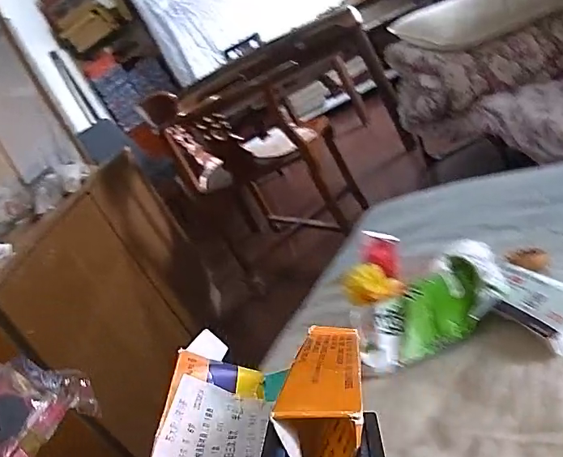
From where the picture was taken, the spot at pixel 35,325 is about 0.73m away.
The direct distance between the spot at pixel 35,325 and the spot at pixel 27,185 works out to 0.63m.
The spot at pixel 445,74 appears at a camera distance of 1.40m.
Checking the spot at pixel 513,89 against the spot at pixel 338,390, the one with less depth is the spot at pixel 338,390.
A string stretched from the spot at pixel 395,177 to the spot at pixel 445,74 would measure 0.74m.
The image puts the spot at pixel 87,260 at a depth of 1.02m.
